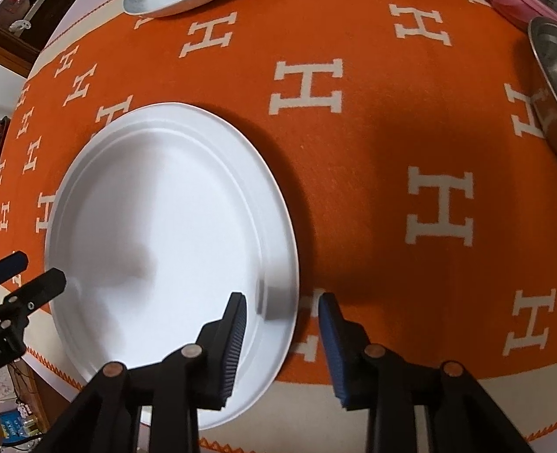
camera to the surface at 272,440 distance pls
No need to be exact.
14 cm
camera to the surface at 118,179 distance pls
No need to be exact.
17 cm
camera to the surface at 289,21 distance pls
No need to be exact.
16 cm
